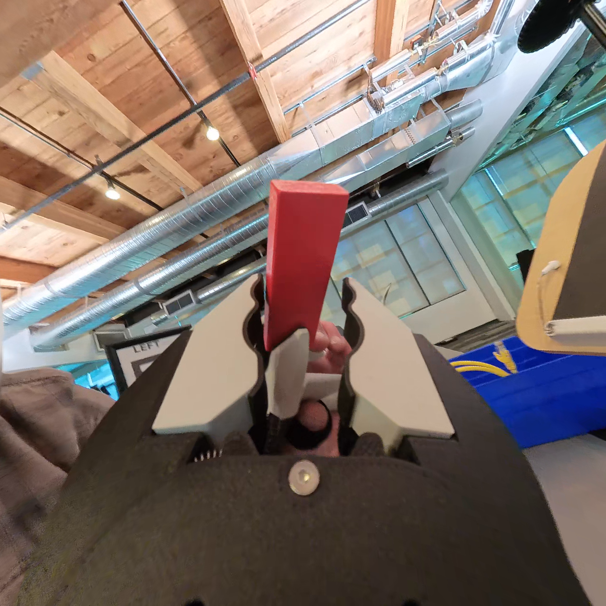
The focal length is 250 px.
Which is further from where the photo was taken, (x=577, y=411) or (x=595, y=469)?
(x=577, y=411)

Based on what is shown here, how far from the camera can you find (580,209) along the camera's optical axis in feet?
0.866

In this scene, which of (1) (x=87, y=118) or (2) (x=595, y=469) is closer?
(2) (x=595, y=469)

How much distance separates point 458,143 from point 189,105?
344.2 centimetres

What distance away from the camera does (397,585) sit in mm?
38

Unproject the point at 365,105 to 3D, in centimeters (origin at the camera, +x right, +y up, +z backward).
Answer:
(65.4, 206.0, -265.3)

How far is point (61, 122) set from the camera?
6.873 feet

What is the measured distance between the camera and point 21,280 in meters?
3.181

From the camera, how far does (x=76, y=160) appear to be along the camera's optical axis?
235.5cm

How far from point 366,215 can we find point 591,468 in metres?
4.657

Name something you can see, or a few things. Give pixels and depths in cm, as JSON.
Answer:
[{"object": "red rectangular wooden-looking block", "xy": [301, 262], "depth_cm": 11.3}]

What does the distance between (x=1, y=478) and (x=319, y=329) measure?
35.5cm

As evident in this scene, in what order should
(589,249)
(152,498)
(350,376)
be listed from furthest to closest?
(589,249)
(350,376)
(152,498)

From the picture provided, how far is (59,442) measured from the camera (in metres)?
0.321

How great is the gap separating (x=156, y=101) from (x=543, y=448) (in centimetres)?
317.0

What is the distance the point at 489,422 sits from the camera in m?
0.064

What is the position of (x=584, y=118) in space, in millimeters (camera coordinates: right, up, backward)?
(4811, 3154, -4347)

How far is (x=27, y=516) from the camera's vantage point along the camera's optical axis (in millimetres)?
251
